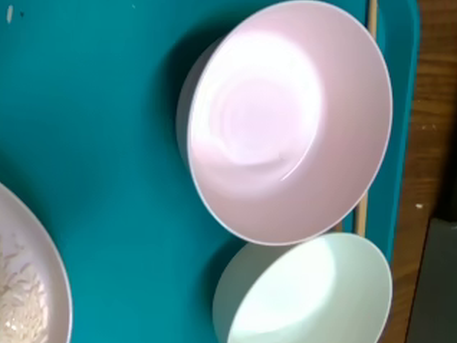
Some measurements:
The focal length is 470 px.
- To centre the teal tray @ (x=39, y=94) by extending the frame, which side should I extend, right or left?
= left
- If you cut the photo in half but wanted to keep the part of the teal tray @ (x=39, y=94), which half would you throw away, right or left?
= right
